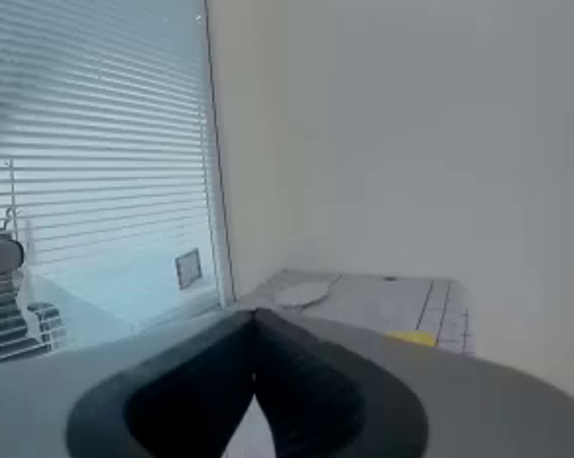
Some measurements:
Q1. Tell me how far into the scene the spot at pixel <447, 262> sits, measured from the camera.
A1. 875 millimetres

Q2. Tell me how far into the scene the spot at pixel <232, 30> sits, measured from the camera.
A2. 897 millimetres

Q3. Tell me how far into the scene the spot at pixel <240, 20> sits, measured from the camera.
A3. 938 millimetres

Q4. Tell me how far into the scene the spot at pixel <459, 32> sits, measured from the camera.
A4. 709 millimetres

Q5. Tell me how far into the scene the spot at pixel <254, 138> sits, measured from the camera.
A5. 1010 millimetres

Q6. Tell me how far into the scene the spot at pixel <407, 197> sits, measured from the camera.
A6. 900 millimetres

